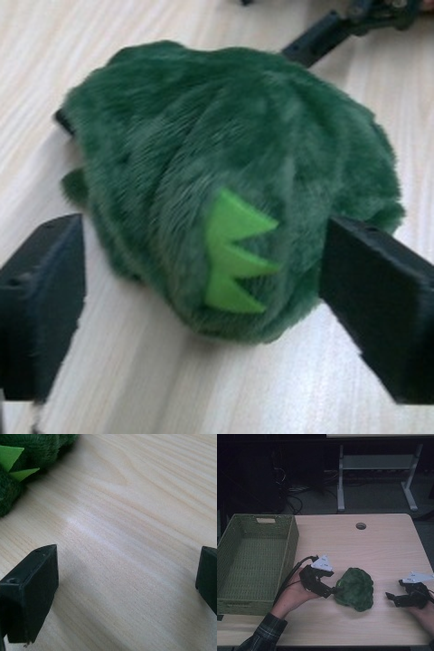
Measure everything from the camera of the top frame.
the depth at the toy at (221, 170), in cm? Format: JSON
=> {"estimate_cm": 12.9}
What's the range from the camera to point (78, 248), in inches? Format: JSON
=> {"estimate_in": 3.6}
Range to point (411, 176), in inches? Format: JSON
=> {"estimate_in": 9.5}
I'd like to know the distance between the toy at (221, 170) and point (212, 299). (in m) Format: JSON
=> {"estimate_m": 0.044}
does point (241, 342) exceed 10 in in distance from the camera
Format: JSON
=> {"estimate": false}
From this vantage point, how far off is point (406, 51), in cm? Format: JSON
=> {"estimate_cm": 29.6}
